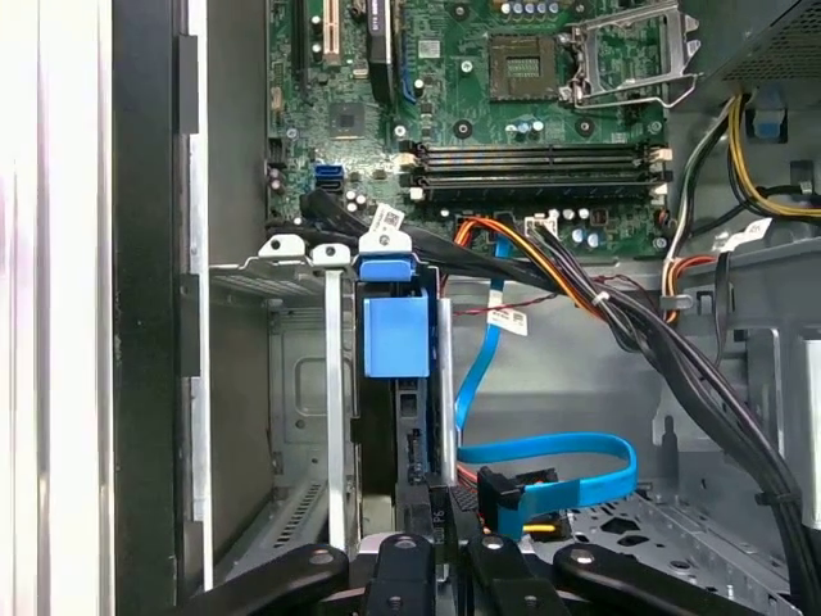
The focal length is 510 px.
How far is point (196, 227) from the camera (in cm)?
15.8
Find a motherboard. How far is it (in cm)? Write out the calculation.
Pixel: (426, 108)
Endpoints: (268, 130), (665, 130)
Span in the image = 665 - 268 = 397 px
Physical span ~ 24.4 cm
Depth = focal length * physical span / span in the image = 510 * 24.4 / 397 = 31.3 cm
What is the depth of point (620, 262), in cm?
31.6
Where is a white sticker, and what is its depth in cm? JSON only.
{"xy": [508, 320], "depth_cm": 26.5}
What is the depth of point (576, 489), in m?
0.158
